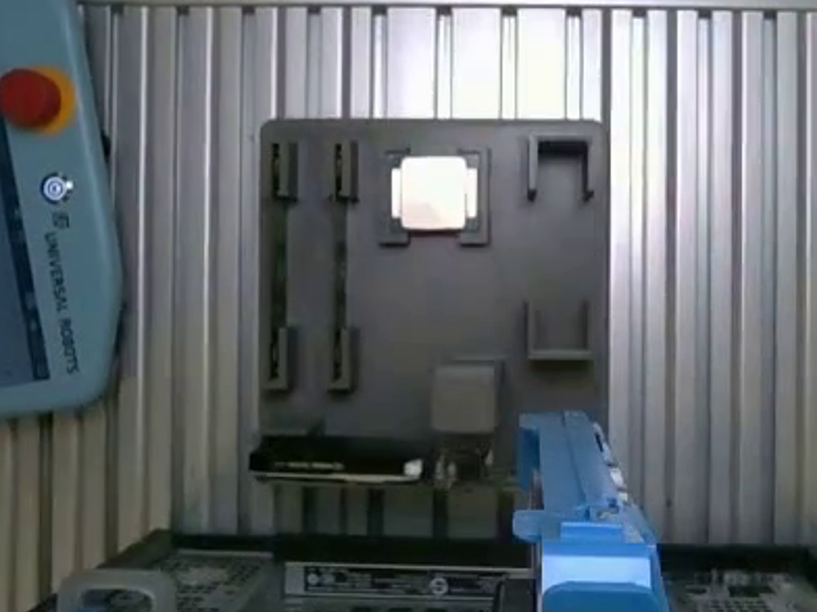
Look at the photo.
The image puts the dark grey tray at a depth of 483 millimeters.
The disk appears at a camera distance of 107 millimeters.
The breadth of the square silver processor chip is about 48 millimeters.
